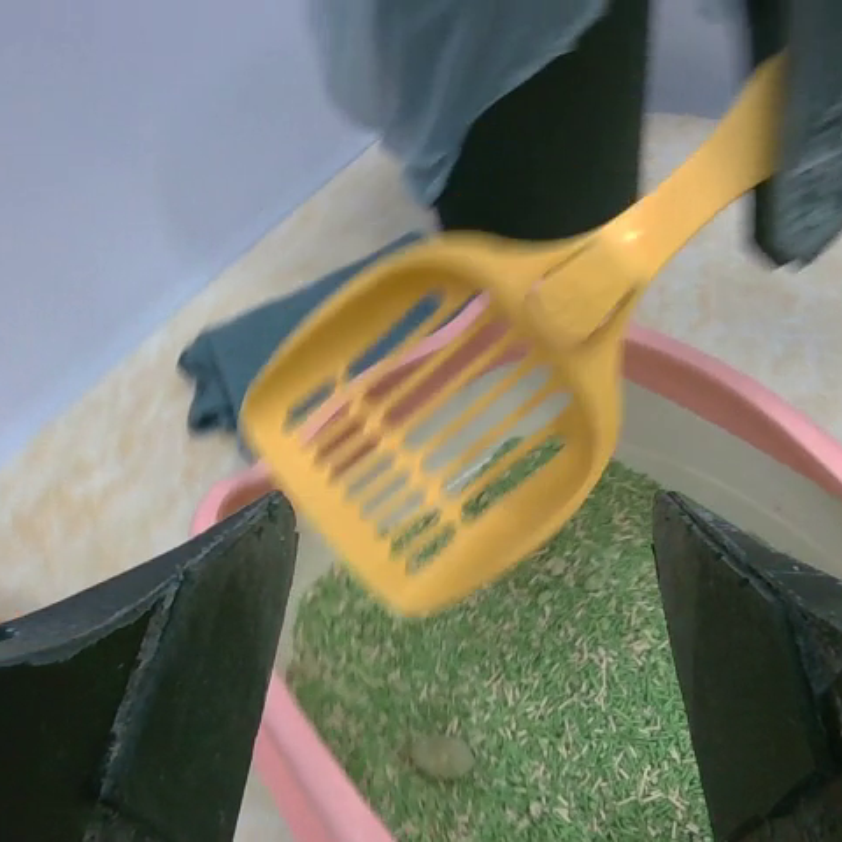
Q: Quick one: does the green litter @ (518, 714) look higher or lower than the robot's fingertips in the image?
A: lower
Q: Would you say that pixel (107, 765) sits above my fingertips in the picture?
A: no
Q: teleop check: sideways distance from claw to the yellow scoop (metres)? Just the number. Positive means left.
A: 0.035
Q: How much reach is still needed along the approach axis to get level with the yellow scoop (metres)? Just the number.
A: 0.067
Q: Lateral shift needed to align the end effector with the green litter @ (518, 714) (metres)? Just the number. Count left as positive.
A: -0.023
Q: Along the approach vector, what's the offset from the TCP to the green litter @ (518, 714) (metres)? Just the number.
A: 0.026
